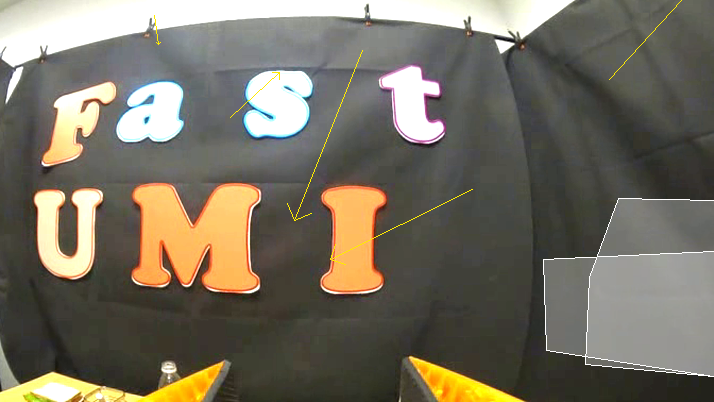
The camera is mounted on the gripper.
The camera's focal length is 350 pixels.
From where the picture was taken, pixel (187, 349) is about 71.7cm away.
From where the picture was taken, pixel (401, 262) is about 86.2cm away.
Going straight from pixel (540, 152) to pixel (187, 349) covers 124.4cm.
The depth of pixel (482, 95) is 103.5cm.
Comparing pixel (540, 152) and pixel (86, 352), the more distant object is pixel (540, 152).
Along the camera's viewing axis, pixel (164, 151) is 81.5cm out.
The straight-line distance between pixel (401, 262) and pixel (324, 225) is 22.4cm.
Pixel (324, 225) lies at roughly 84.8cm from the camera.
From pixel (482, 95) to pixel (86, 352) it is 153.4cm.
